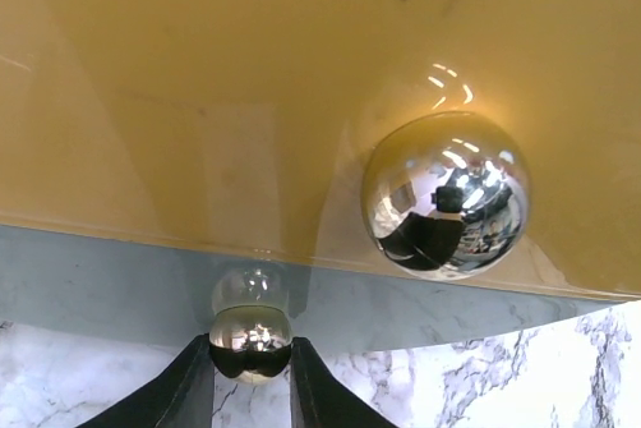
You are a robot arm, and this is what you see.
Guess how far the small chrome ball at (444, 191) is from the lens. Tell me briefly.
6.7 cm, roughly.
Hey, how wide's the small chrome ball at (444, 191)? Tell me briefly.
The small chrome ball at (444, 191): about 2.3 cm.
